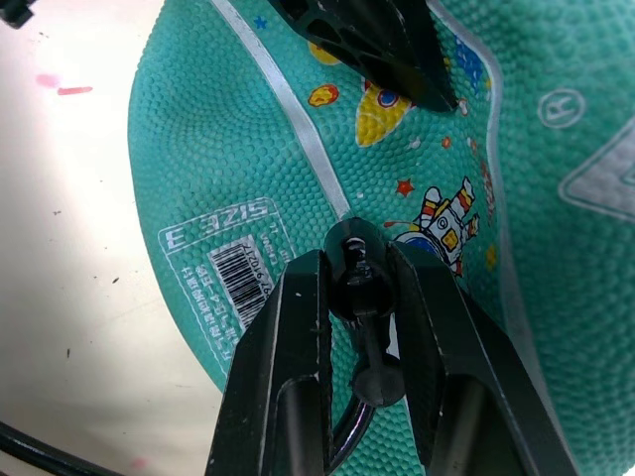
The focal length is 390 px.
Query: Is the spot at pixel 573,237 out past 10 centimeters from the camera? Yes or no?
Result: no
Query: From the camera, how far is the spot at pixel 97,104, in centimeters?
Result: 17.9 centimeters
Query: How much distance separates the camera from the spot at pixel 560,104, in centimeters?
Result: 6.5 centimeters
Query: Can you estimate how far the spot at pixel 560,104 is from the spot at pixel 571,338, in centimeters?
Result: 4.2 centimeters
